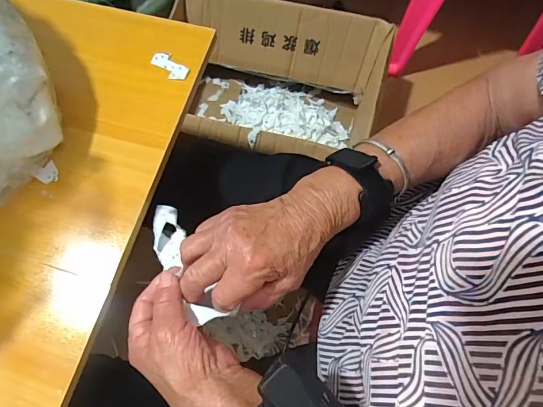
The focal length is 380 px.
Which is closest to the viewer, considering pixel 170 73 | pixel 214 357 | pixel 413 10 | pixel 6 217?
pixel 214 357

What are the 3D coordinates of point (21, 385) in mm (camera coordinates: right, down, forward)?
(-204, 149, 295)

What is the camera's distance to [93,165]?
365 mm

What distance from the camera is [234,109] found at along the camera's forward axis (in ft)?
3.05

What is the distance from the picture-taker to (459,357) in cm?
21.6

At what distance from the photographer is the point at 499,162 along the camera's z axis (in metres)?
0.26

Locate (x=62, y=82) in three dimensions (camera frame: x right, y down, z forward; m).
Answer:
(-0.225, -0.131, 0.395)

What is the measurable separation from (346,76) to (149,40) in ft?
1.80

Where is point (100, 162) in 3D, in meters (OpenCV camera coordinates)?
(-0.170, -0.041, 0.366)

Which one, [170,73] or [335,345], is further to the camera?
[170,73]

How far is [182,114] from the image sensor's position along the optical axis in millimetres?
384

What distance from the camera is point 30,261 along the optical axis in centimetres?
32.7

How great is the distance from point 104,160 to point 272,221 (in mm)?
186

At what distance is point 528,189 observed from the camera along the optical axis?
21.3 centimetres

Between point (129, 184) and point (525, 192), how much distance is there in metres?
0.31

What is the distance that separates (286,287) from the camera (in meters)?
0.31

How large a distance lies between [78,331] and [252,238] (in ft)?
0.56

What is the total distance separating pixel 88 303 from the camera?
320 millimetres

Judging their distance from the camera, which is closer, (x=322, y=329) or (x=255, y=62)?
(x=322, y=329)

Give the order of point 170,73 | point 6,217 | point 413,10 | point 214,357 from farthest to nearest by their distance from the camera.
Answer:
point 413,10, point 170,73, point 6,217, point 214,357

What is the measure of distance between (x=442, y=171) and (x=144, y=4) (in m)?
0.75

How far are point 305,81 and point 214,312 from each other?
0.70 metres

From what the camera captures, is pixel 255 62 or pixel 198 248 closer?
pixel 198 248
